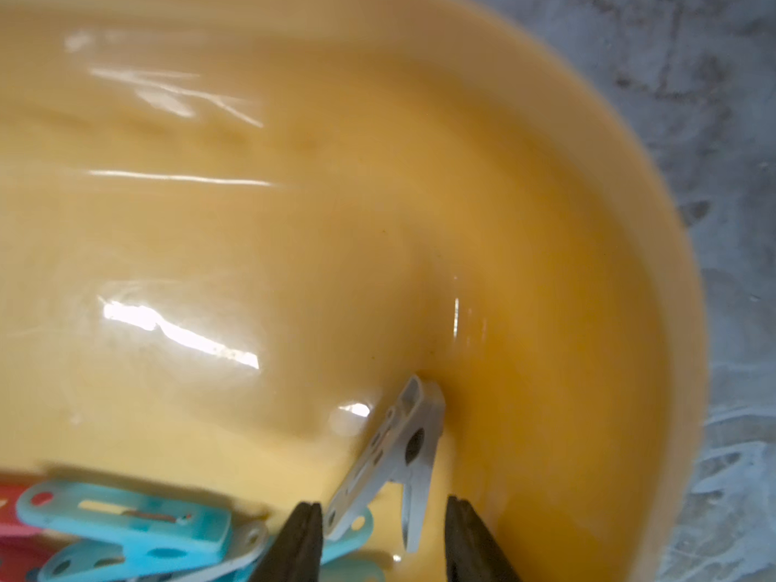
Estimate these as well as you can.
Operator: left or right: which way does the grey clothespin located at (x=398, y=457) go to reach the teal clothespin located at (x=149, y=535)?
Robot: left
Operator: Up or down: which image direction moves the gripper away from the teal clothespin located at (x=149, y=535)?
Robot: up
